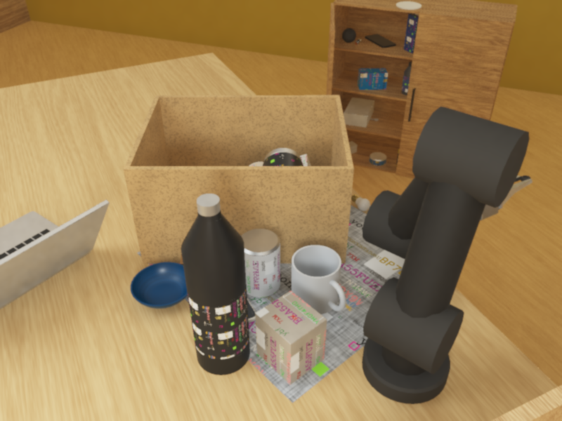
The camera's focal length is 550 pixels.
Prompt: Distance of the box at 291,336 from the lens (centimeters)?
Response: 80.6

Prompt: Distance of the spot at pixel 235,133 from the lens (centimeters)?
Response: 123.3

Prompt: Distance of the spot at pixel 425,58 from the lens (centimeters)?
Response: 231.7

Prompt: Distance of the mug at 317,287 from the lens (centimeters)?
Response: 92.9

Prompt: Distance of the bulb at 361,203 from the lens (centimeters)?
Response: 120.0

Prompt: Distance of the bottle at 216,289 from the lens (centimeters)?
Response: 75.4

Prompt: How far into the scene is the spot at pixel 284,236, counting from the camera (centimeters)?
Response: 103.7

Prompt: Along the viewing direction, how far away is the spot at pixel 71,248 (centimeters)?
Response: 100.6

